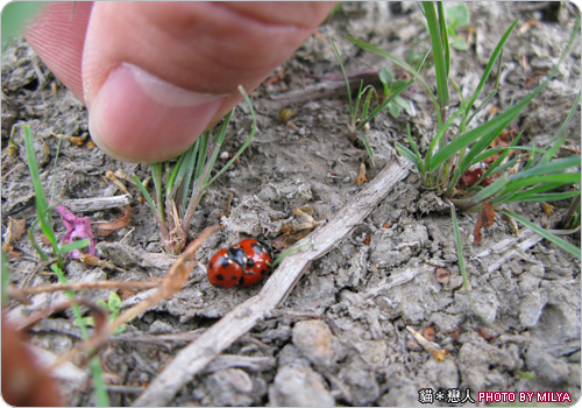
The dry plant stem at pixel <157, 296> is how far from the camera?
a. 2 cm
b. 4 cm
b
